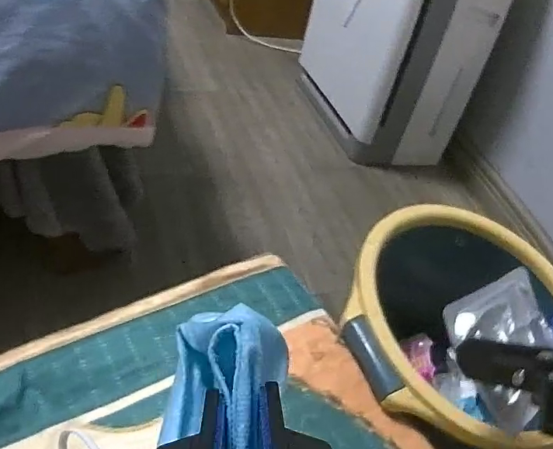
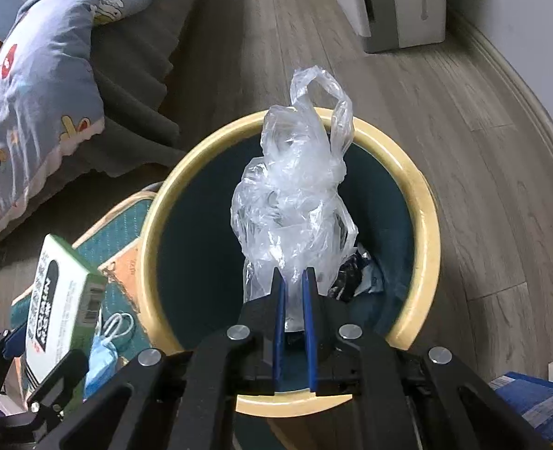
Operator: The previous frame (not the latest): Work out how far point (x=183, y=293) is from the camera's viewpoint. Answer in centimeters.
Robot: About 36.3 cm.
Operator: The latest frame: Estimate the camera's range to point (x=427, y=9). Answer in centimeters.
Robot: About 44.7 cm.
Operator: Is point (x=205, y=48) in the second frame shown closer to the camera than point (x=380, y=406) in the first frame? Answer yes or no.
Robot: No.
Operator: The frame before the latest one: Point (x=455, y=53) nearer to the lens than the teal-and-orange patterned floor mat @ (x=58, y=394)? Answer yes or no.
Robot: No.
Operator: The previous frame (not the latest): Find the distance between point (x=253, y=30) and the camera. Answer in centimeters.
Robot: About 136.6 cm.
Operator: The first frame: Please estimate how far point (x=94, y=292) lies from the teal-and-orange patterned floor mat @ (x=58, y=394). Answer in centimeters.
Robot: About 35.4 cm.
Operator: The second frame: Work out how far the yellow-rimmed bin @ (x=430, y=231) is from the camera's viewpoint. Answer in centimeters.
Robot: About 16.9 cm.
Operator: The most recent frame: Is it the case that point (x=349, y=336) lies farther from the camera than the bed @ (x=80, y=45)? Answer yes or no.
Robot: No.
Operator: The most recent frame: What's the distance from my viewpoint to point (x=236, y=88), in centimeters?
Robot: About 70.4 cm.
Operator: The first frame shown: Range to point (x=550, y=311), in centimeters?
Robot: About 44.2 cm.
